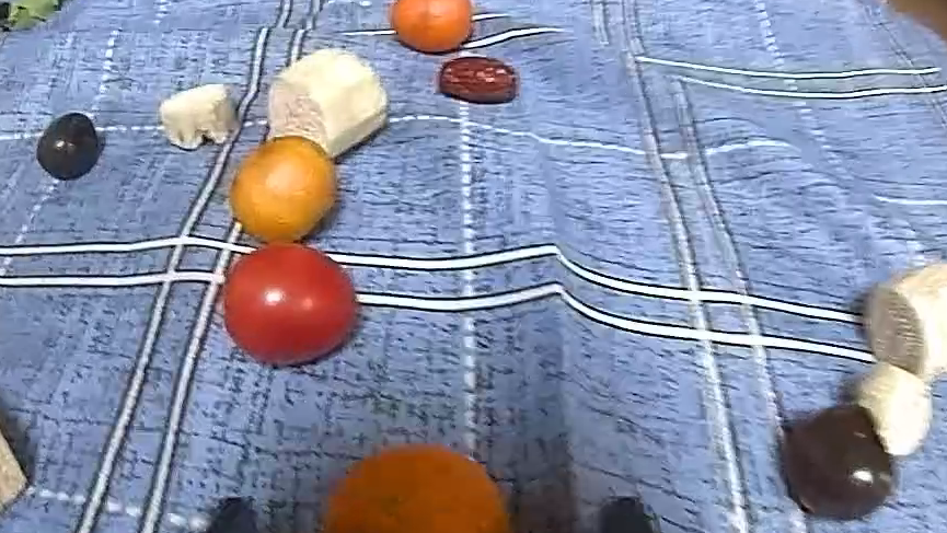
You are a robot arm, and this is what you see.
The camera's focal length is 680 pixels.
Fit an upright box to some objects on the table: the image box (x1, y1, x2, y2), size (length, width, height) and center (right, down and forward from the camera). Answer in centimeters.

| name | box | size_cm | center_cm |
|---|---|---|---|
| dark brown round fruit | [782, 405, 896, 520] | [2.6, 2.0, 1.9] | [8.5, 4.5, 13.7] |
| red tomato | [222, 243, 357, 366] | [3.1, 2.2, 2.4] | [-4.4, 1.1, 16.0] |

